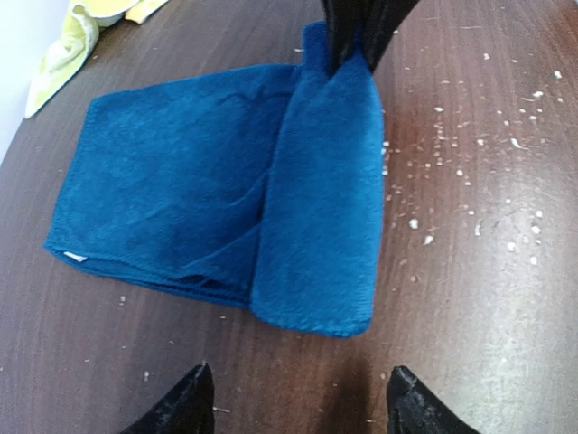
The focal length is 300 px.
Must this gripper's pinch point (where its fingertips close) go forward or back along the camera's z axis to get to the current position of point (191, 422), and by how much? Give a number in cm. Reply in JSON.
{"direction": "back", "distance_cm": 1.9}

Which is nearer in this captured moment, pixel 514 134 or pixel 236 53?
pixel 514 134

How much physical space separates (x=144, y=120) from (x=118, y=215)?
0.238 ft

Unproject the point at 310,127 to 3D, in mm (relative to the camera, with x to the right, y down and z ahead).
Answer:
(5, -39, 117)

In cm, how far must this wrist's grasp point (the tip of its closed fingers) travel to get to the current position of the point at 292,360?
3.2

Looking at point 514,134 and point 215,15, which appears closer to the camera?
point 514,134

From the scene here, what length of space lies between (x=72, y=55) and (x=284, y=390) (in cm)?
47.0

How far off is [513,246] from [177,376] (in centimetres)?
17.4

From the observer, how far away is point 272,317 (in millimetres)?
105

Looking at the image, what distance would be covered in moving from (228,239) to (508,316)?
5.26 inches

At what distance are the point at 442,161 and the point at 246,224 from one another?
3.95 inches

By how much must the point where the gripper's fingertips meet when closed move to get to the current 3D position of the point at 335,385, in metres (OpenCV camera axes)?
(0.015, 0.015, 0.024)

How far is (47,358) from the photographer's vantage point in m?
0.162

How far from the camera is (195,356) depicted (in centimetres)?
13.6

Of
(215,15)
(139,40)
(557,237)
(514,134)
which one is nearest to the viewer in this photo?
(557,237)

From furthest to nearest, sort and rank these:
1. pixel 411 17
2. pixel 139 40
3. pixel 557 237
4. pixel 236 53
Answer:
pixel 139 40 → pixel 236 53 → pixel 411 17 → pixel 557 237

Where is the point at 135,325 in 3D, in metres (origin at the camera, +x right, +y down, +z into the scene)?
(-0.091, 0.056, 0.150)

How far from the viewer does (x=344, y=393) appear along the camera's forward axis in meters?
0.115

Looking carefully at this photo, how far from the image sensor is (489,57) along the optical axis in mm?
148

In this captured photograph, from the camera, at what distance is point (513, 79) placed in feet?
0.456

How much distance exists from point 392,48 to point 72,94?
34.9 centimetres

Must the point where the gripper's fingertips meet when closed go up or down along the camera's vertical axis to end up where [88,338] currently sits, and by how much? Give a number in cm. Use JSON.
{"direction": "down", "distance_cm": 2.0}

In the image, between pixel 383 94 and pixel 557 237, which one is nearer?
pixel 557 237

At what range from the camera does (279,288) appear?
0.106 meters

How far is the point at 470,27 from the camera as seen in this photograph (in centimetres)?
15.9

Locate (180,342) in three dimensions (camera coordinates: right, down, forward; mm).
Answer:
(-60, 59, 140)

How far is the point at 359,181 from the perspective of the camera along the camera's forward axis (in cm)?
10.7
